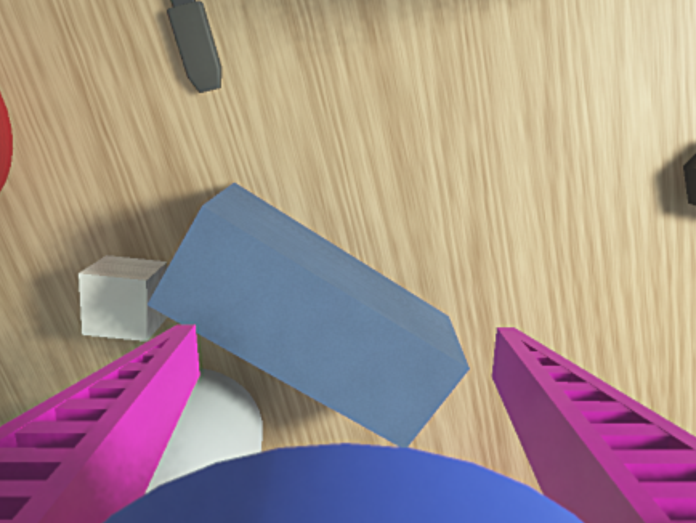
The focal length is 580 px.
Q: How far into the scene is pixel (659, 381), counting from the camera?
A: 24.1 centimeters.
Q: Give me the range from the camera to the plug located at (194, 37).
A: 20.3 centimeters.
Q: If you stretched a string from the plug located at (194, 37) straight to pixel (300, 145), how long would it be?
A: 5.0 centimeters.
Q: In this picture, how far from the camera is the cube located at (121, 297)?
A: 20.9 centimeters.
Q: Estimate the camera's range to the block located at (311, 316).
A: 18.5 centimeters.
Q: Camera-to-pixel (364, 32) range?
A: 20.6 centimeters.
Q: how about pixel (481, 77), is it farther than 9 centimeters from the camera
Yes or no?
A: Yes.
